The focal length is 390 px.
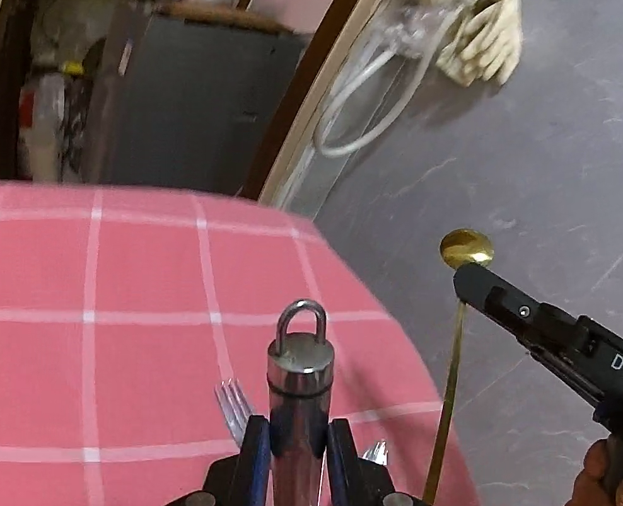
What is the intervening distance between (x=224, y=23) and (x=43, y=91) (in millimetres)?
796

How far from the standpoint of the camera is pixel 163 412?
226 millimetres

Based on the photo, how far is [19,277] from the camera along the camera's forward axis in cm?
24.1

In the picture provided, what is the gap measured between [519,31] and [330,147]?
0.47 meters

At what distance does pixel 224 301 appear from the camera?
32.1cm

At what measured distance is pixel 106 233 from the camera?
30.8 cm

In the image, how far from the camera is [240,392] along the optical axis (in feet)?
0.86

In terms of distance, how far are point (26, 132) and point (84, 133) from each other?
253mm

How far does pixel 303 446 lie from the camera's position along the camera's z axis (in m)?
0.11

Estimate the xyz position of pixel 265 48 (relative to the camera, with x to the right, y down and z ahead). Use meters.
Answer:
(-0.125, -0.614, 1.036)

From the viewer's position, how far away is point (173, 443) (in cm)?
21.2

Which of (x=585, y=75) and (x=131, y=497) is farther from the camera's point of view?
(x=585, y=75)

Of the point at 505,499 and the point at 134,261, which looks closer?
the point at 134,261

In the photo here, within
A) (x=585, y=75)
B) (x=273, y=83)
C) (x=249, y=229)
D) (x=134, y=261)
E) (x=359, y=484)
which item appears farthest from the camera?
(x=273, y=83)

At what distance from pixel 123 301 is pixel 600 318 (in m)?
0.63

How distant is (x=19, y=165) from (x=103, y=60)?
1.824 ft

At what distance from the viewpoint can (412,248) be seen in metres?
0.78

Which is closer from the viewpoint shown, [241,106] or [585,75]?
[585,75]

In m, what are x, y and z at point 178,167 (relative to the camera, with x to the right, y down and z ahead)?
(-0.414, -0.282, 1.166)

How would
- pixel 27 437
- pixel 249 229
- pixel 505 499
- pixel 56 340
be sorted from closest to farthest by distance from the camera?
pixel 27 437 < pixel 56 340 < pixel 249 229 < pixel 505 499

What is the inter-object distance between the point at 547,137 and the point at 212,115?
89.9cm

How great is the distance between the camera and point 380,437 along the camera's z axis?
0.886 feet

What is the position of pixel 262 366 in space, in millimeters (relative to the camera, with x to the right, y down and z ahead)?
(-38, 87, 290)
